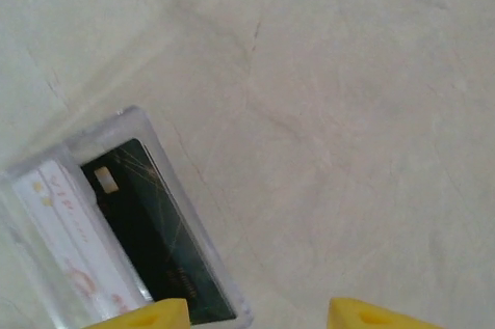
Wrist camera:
> Do you know how wide the dark card near (137, 207) is?
A. 5.1 cm
B. 2.8 cm
C. 1.6 cm
D. 0.9 cm
B
> The dark card near (137, 207) length?
A. 34.3 cm
B. 8.3 cm
C. 69.9 cm
D. 16.9 cm
B
> How far away does the dark card near (137, 207) sit from the point where this was shot?
A. 52.1 cm
B. 29.4 cm
C. 16.6 cm
C
